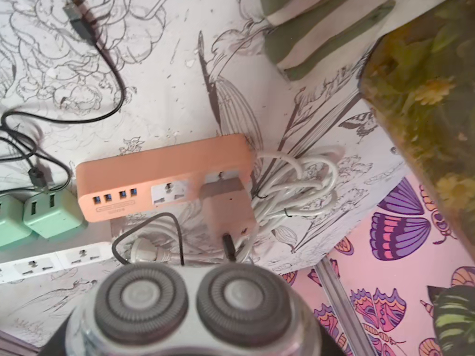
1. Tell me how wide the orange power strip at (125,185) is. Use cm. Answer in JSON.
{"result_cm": 5.1}
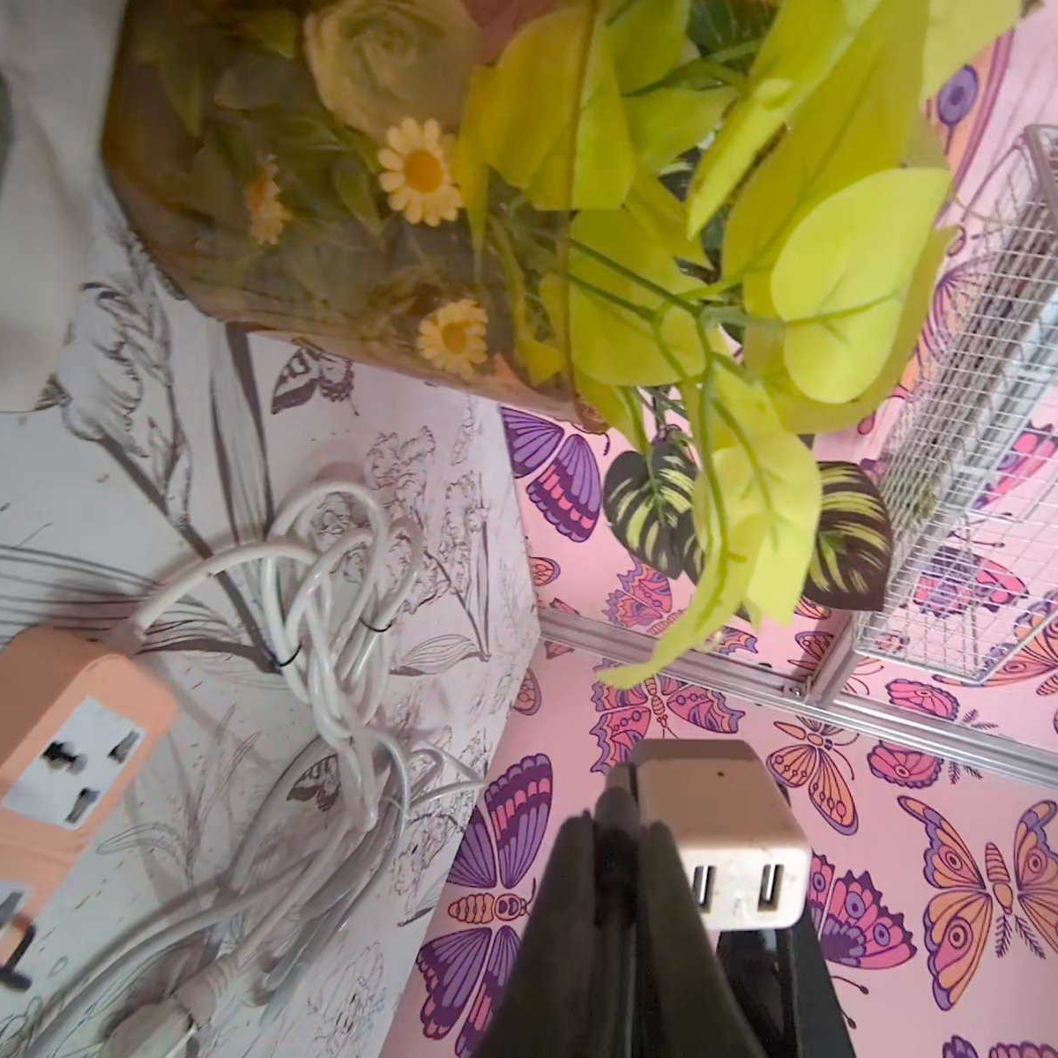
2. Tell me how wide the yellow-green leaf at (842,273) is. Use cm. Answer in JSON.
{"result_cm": 3.1}
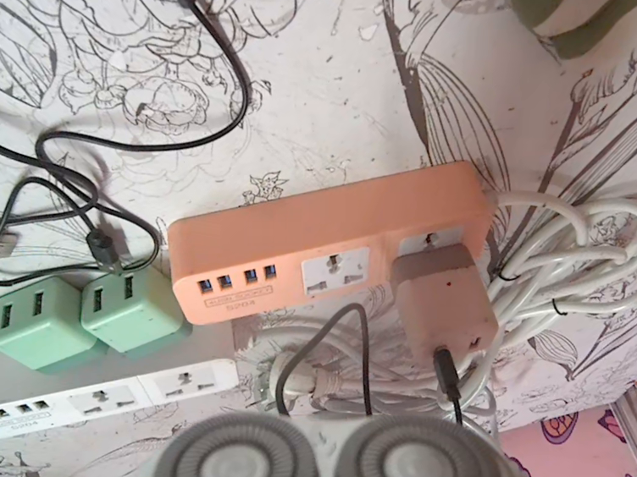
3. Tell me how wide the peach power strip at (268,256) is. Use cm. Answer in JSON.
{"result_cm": 5.5}
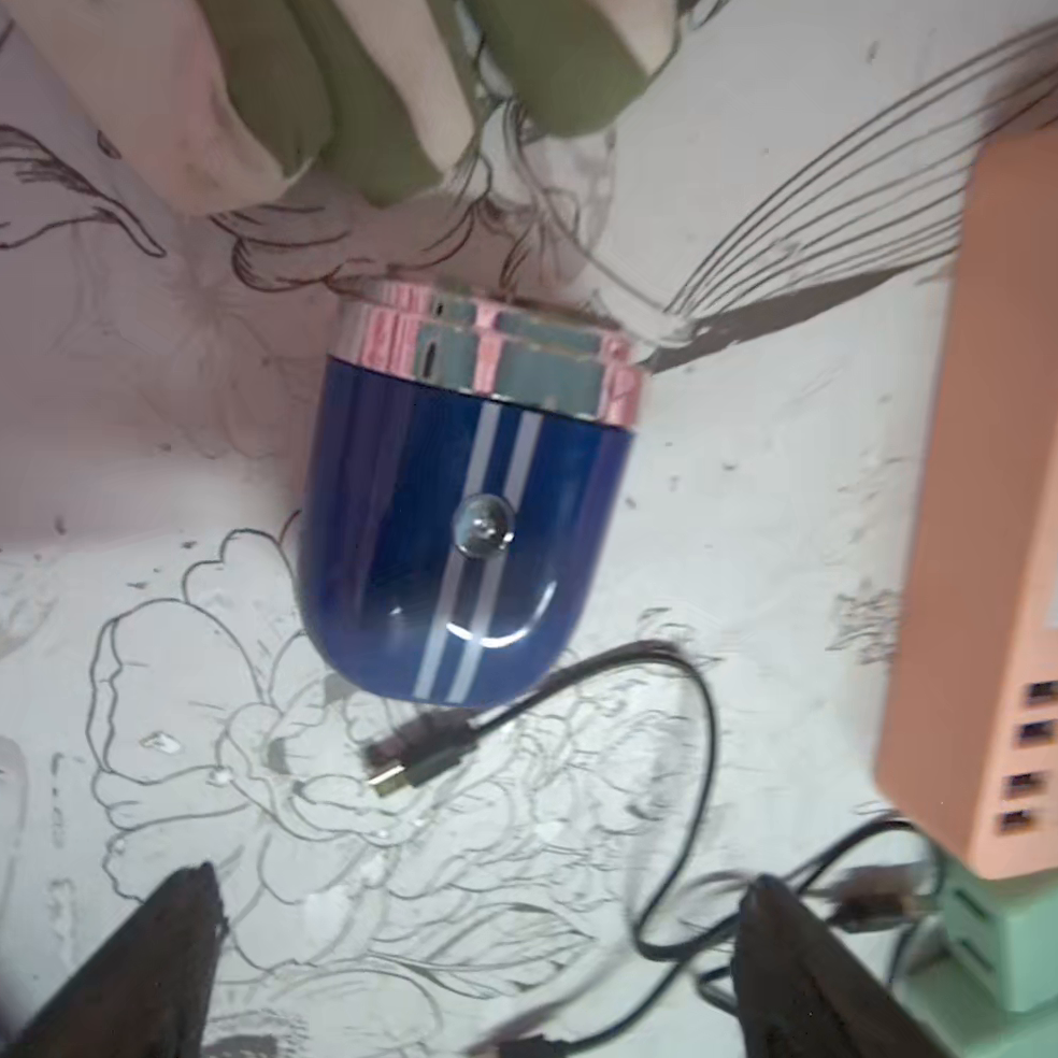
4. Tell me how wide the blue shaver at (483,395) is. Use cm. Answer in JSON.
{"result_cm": 5.4}
